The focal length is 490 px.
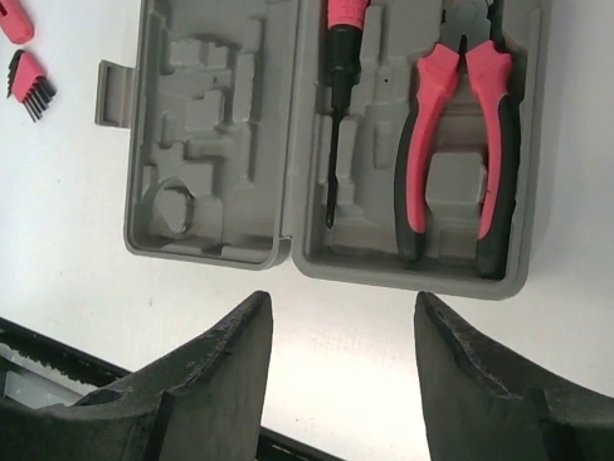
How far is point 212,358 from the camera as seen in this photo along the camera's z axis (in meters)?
0.09

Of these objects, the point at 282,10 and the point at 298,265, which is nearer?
the point at 298,265

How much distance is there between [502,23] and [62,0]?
13.92 inches

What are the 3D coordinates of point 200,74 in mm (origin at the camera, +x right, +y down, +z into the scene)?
(-67, -98, 320)

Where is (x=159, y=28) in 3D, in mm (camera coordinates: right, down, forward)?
(-98, -134, 339)

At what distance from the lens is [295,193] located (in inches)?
10.63

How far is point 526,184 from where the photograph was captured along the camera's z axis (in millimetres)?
207

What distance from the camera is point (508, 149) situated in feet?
0.70

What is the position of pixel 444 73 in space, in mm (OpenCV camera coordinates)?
(65, -74, 228)

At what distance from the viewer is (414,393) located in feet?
0.84

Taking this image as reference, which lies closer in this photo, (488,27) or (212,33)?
(488,27)

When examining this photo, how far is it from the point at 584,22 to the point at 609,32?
12mm

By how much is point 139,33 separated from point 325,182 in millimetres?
171

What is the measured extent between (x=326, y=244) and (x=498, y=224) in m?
0.09

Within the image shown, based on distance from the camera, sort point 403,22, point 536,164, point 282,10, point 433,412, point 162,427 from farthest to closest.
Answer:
1. point 282,10
2. point 403,22
3. point 536,164
4. point 433,412
5. point 162,427

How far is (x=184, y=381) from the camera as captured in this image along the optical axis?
0.08 meters

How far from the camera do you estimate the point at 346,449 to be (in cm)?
27.4

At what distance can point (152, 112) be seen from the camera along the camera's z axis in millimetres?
339

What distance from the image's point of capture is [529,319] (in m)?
0.23

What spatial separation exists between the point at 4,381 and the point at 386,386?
0.34 m

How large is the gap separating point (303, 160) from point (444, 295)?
0.10 meters

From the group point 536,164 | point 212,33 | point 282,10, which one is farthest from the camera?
point 212,33

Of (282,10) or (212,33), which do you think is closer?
(282,10)
